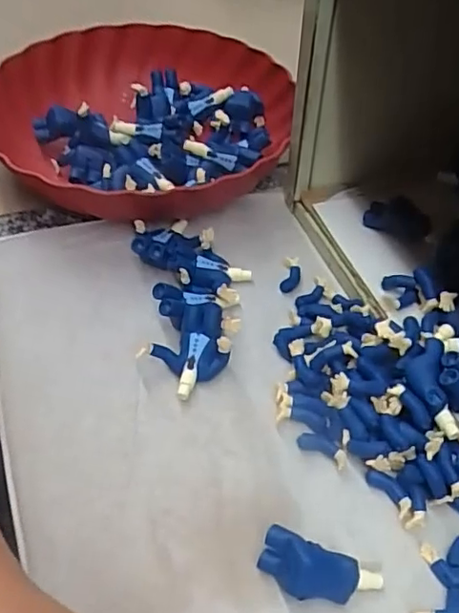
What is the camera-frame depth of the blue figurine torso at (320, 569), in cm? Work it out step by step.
Opposite edges: (264, 537), (381, 589)
Actual size across the view: about 5.9 cm
Size in pixels = sqrt((381 - 264)^2 + (589 - 537)^2) = 128 px
Focal length: about 570 px
Depth = focal length * actual size / size in pixels = 570 * 5.9 / 128 = 26.3 cm
